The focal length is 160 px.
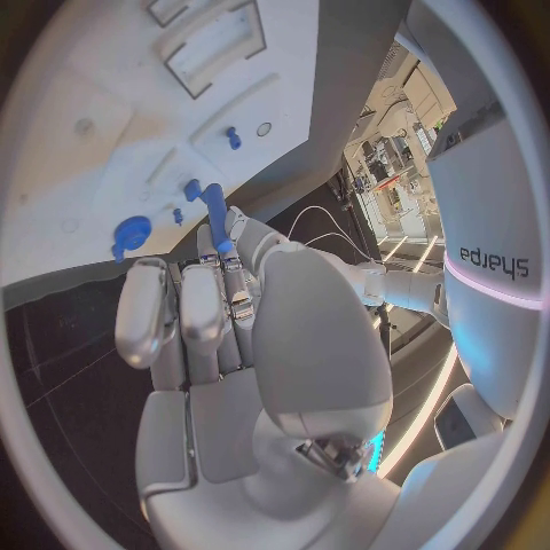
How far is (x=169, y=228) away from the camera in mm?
263

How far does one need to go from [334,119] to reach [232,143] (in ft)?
0.760

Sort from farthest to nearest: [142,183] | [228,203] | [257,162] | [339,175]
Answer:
[339,175] → [228,203] → [257,162] → [142,183]

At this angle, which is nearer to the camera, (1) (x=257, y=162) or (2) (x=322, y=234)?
(1) (x=257, y=162)

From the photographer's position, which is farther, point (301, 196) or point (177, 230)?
point (301, 196)

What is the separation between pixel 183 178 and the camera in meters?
0.178

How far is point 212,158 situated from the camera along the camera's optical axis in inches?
7.10

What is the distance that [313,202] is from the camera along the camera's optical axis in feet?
2.310

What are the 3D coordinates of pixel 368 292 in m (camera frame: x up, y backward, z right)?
(-0.041, -0.390, 0.284)

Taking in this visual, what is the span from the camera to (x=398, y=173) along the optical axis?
1.966 m

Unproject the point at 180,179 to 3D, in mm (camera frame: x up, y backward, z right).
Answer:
(104, -176, -121)

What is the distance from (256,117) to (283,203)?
18.61 inches

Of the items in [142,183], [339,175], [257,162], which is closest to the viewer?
[142,183]

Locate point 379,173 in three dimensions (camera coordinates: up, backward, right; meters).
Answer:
(1.574, -2.305, 2.143)

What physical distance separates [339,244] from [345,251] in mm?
39

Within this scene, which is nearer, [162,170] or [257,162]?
[162,170]

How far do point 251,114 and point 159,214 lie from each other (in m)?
0.186

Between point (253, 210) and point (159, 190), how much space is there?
0.345m

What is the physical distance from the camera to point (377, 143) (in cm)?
211.9

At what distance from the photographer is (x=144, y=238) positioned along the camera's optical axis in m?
0.197

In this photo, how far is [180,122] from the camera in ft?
0.358

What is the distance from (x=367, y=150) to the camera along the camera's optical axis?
2.156 m

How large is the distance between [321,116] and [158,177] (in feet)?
0.897
